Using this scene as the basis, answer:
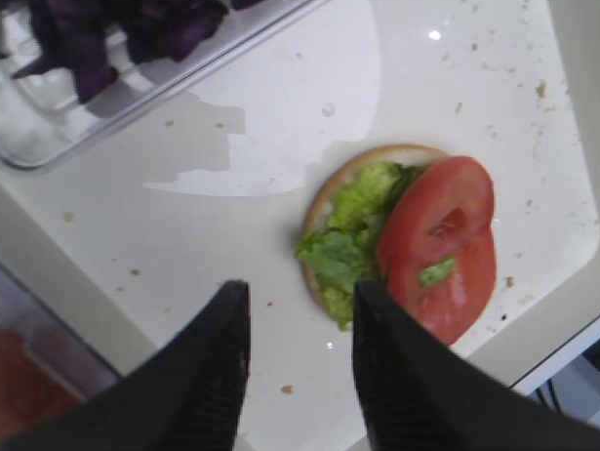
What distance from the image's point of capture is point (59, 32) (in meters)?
0.14

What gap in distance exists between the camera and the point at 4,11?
0.14m

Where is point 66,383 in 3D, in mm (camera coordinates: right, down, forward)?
(-81, 55, 170)

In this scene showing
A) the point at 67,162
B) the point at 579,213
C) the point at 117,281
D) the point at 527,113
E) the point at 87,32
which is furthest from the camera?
the point at 579,213

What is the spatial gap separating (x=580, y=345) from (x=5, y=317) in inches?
11.09

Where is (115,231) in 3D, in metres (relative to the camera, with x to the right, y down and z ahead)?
(-0.070, 0.002, 0.182)

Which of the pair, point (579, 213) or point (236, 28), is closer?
point (236, 28)

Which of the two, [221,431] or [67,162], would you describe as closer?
[221,431]

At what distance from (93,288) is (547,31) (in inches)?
8.98

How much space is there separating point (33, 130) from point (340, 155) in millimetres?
115

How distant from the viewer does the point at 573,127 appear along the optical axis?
0.25 metres

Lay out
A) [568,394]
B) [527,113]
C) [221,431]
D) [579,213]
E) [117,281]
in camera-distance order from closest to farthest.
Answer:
1. [221,431]
2. [117,281]
3. [527,113]
4. [579,213]
5. [568,394]

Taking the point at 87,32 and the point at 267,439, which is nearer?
the point at 87,32

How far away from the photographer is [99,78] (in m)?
0.15

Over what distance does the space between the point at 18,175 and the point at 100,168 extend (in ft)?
0.08

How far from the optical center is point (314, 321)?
0.760ft

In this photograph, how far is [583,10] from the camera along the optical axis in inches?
8.13

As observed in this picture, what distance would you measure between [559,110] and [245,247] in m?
0.17

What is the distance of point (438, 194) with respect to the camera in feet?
0.62

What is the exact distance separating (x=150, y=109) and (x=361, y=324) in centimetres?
11.2

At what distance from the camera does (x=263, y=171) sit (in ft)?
0.64

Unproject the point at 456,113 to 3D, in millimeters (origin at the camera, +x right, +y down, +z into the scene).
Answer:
(71, -51, 217)

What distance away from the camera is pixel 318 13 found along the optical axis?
178 mm
